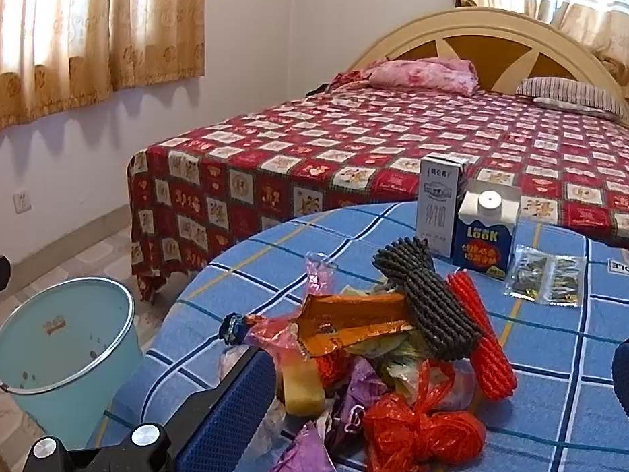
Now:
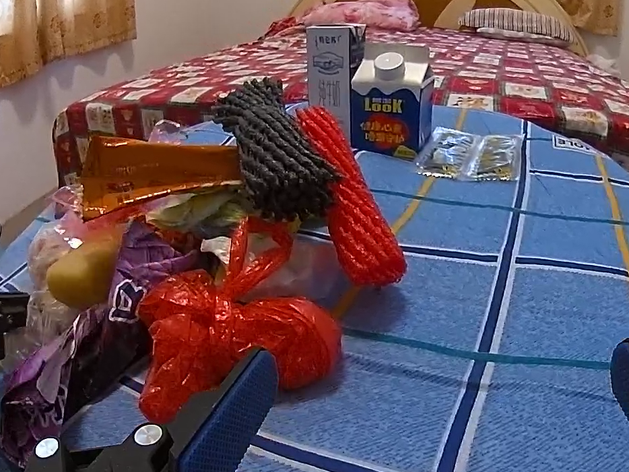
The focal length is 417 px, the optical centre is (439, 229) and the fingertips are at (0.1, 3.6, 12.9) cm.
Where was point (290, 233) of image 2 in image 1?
[452, 368]
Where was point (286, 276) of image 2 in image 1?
[452, 396]
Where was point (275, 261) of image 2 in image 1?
[447, 388]
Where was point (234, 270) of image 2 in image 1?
[423, 395]
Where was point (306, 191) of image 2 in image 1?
[467, 347]
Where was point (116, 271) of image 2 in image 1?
[349, 398]
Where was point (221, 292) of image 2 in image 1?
[420, 410]
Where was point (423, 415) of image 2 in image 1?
out of view
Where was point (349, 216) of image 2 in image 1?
[487, 358]
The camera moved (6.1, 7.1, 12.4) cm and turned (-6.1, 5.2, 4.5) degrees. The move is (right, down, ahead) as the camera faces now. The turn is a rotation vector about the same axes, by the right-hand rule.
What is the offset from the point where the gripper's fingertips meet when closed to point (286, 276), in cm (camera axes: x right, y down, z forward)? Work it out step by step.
Match in image 1: (452, 396)
Lens distortion: too large to triangulate
Depth ≈ 18.2 cm
Right of the camera ≈ -7.0 cm
Down from the camera ≈ 2.1 cm
Offset = (right, down, depth) - fingertips = (-7.0, 2.1, 18.2) - (0.1, 3.6, 12.9) = (-7.1, -1.5, 5.3) cm
Would closing now pinch that exact spot? no
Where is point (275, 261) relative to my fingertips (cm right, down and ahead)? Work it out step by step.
Match in image 1: (447, 388)
Lens distortion: too large to triangulate
Depth ≈ 17.9 cm
Right of the camera ≈ -7.4 cm
Down from the camera ≈ 1.5 cm
Offset = (right, down, depth) - fingertips = (-7.4, 1.5, 17.9) - (0.1, 3.6, 12.9) = (-7.5, -2.1, 5.0) cm
Would closing now pinch that exact spot? no
